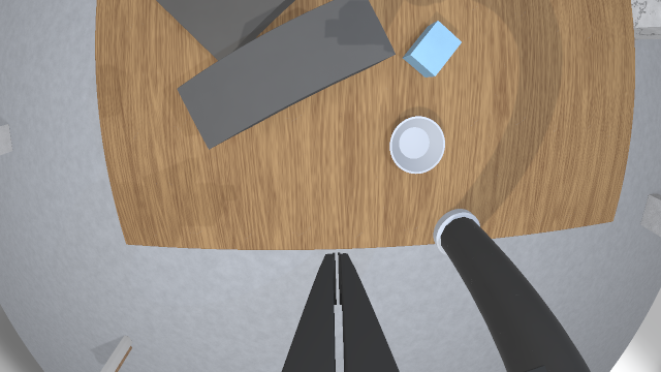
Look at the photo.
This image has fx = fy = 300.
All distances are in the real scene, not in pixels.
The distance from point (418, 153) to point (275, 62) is 295 millimeters.
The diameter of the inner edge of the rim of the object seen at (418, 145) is 84 millimeters.
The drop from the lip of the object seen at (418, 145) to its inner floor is 21 millimeters.
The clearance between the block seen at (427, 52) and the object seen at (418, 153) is 62 millimeters.
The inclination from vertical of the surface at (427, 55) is 90 degrees.
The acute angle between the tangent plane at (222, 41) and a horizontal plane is 0 degrees.
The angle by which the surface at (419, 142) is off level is 0 degrees.
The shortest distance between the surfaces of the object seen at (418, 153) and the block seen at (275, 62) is 93 millimeters.
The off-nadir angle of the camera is 18 degrees.
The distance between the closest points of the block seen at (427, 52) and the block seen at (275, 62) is 58 millimeters.
